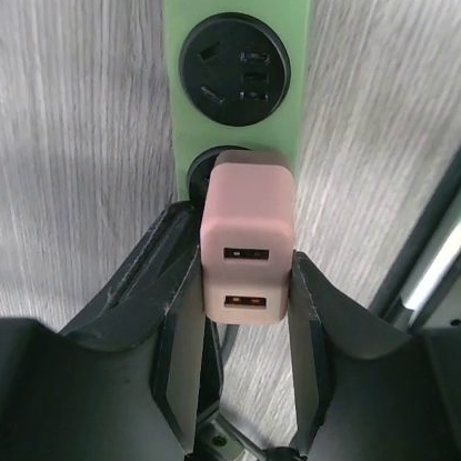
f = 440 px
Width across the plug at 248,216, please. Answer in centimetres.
~2.6 centimeters.
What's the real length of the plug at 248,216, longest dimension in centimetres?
~5.8 centimeters.
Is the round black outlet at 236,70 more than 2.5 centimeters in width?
Yes.
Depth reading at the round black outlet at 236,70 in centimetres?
~14.0 centimeters.
